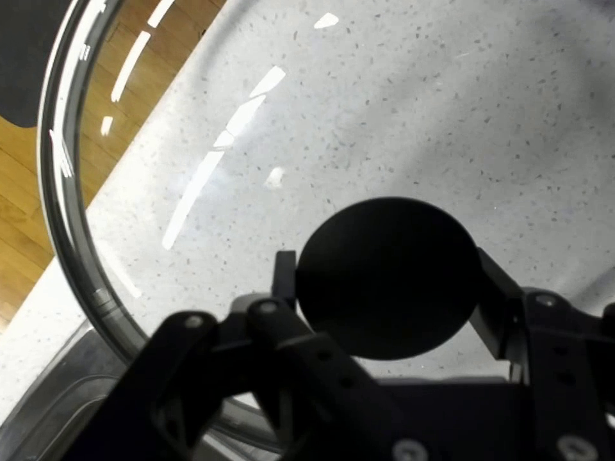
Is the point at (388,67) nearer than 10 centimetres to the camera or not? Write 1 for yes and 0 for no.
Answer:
0
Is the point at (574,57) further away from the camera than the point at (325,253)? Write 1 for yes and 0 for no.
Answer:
1
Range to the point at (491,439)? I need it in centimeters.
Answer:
~8.1 centimetres
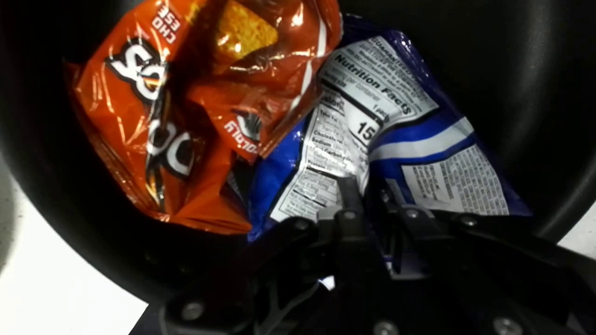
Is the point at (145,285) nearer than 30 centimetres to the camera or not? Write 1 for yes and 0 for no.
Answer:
1
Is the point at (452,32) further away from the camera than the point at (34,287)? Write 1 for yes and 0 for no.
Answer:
0
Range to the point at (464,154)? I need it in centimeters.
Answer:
~15.7 centimetres
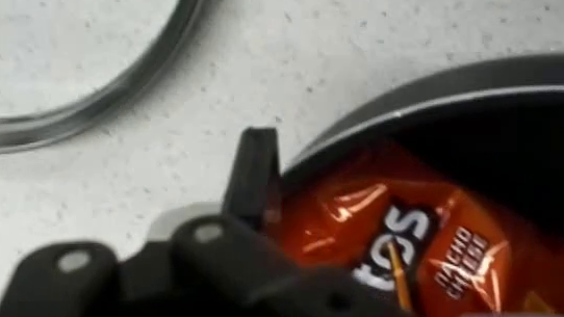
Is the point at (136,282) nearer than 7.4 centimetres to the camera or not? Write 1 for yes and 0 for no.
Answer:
0
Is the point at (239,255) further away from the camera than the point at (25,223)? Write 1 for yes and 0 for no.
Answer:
0
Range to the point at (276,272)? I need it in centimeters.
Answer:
~10.5 centimetres
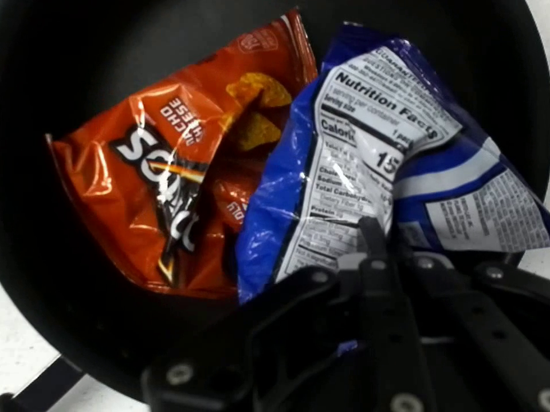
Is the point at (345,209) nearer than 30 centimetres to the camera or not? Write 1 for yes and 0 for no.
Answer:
1
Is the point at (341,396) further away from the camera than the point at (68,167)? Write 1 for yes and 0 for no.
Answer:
0
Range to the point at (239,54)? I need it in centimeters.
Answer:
~20.8 centimetres
